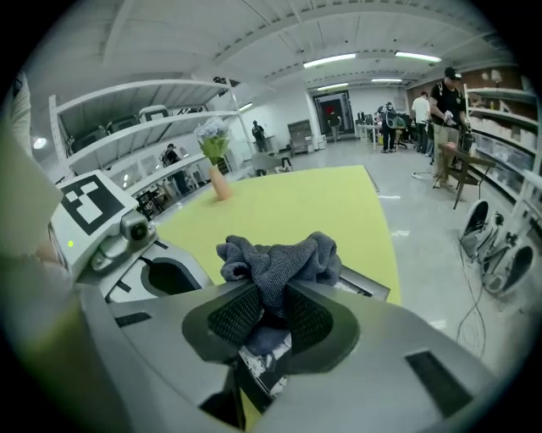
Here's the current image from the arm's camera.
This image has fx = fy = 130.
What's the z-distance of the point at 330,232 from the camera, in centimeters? Approximately 19.6cm
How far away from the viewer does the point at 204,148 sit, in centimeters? Approximately 37.7cm
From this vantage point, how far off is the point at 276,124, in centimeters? Approximately 428.3cm
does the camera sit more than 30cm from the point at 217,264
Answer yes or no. No
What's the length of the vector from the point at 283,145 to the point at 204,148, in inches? Approximately 199.8in
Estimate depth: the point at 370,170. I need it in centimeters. Approximately 202.7cm
